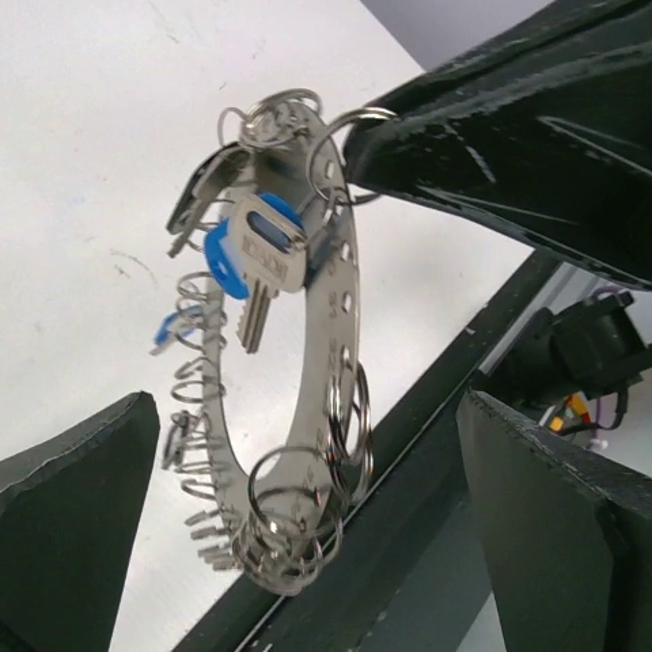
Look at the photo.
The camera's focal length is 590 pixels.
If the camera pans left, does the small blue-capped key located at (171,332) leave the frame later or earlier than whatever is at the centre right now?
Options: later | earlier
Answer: later
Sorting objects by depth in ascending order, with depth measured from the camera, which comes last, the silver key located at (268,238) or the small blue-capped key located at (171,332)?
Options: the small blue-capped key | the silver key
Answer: the small blue-capped key
